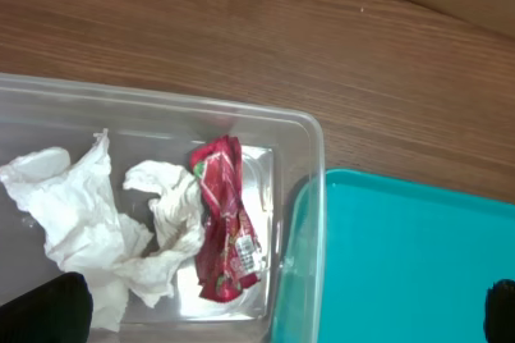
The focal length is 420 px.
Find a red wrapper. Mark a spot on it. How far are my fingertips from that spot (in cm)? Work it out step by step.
Where the fingertips would meet: pixel (287, 296), depth: about 9.5 cm
Red wrapper: pixel (228, 259), depth: about 34.3 cm
Ahead = object depth - fingertip depth = 34.3 - 9.5 = 24.8 cm
Right of the fingertips: about -5.1 cm
Down from the fingertips: about 5.7 cm
Distance = sqrt(ahead^2 + right^2 + down^2) = sqrt(24.8^2 + (-5.1)^2 + 5.7^2) = 26.0 cm
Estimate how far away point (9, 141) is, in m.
0.344
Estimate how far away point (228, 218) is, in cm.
35.1
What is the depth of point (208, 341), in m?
0.362
